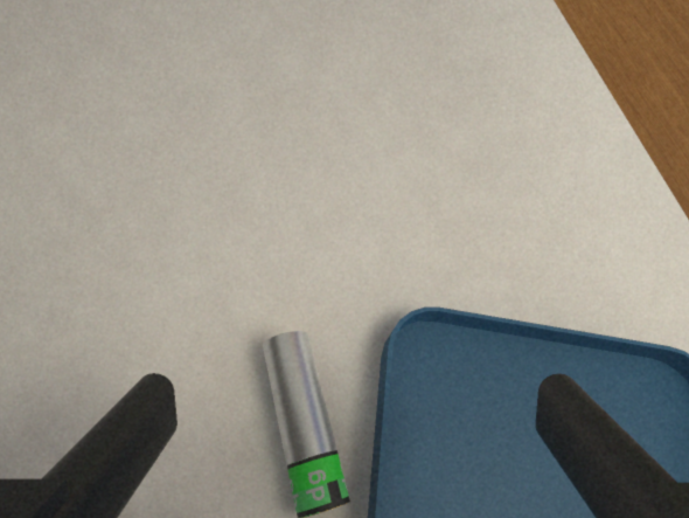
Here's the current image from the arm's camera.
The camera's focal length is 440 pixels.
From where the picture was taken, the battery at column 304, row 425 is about 17.6 centimetres away.
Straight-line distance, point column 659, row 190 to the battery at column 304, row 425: 27.9 centimetres.
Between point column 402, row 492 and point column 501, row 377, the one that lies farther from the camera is point column 501, row 377.
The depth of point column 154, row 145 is 25.7 centimetres.
